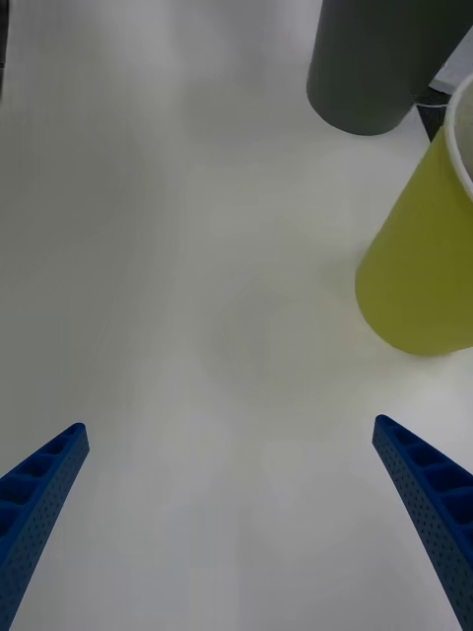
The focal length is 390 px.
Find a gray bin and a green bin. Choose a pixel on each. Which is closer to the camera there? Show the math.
Gray bin: at (379, 65), depth ≈ 45.7 cm
Green bin: at (420, 267), depth ≈ 33.1 cm
Comparison: 33.1 < 45.7
Answer: green bin
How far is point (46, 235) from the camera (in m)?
0.44
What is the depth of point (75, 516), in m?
0.35
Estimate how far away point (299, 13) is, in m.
0.66
